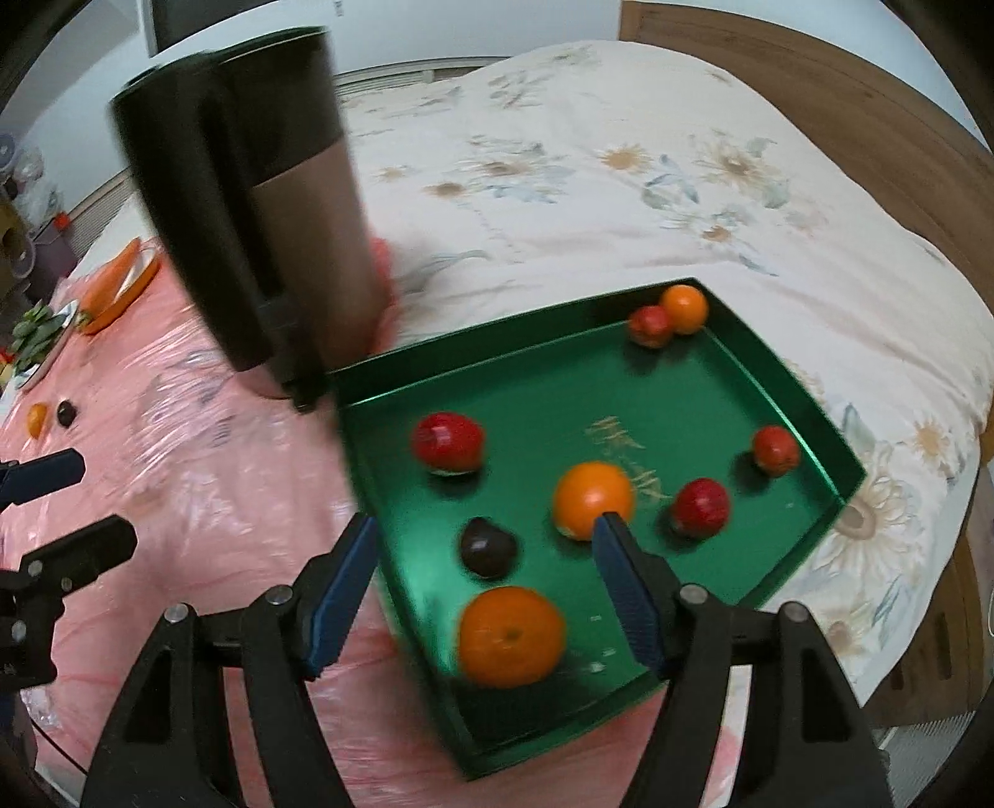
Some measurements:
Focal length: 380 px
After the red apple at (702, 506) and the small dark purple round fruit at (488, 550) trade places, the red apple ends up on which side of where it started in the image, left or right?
left
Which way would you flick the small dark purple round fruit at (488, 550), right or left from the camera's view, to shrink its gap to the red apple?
right
